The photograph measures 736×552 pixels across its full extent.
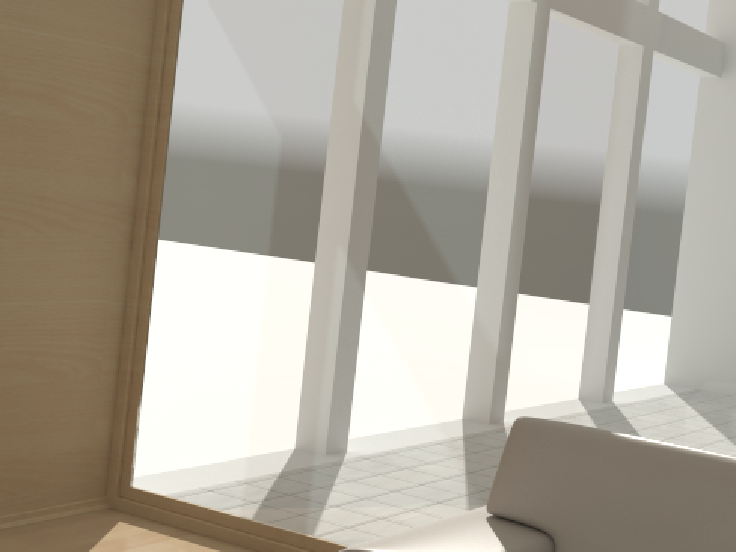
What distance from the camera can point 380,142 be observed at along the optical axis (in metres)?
4.87

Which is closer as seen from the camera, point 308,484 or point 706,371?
point 706,371

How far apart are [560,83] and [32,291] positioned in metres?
2.13

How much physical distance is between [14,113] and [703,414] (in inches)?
105

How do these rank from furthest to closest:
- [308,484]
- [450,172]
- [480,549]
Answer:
[308,484] > [450,172] > [480,549]

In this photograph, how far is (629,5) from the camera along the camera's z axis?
4339 mm

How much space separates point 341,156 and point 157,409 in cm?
133

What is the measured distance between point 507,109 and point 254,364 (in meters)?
1.43

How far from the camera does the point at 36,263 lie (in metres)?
5.10

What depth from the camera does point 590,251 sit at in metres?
4.41

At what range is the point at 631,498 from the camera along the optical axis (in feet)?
11.1

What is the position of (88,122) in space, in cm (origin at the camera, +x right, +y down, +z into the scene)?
(-108, -59, 522)

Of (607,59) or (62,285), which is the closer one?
(607,59)

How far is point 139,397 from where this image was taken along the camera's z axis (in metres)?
5.51

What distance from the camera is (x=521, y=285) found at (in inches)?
179

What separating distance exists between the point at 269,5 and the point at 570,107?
136 centimetres

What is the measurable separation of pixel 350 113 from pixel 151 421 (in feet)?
5.02

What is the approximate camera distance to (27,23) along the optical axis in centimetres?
491

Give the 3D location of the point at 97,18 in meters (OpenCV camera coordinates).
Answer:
(-1.04, -0.99, 5.18)

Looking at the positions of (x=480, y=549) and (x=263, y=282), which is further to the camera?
(x=263, y=282)

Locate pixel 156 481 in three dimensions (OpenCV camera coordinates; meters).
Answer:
(-0.85, 0.83, 5.46)

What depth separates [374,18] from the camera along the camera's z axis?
16.1 feet

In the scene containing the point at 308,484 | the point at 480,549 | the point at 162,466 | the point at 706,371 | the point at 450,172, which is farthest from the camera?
the point at 162,466
